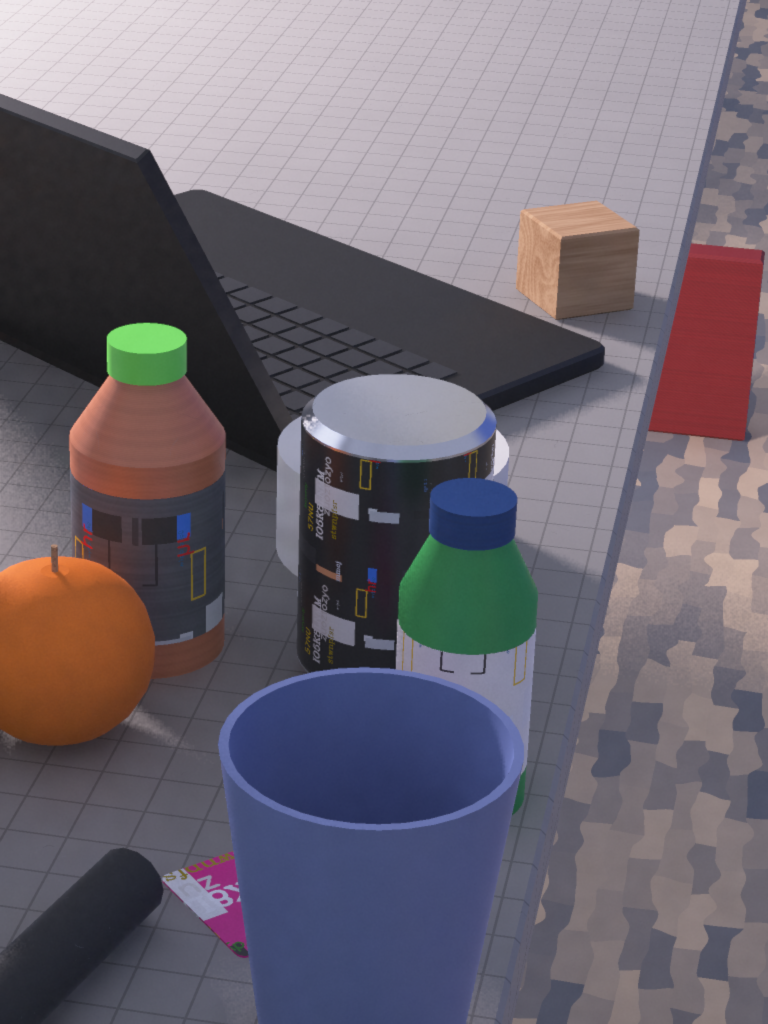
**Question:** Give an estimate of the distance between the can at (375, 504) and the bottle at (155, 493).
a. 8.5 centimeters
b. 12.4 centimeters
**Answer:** a

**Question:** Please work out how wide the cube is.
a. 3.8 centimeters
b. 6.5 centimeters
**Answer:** b

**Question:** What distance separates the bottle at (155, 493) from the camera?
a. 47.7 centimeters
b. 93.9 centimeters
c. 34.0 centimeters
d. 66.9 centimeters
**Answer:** b

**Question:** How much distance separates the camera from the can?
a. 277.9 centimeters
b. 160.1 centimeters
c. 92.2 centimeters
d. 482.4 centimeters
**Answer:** c

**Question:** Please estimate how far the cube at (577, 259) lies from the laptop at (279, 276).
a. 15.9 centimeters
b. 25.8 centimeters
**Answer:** a

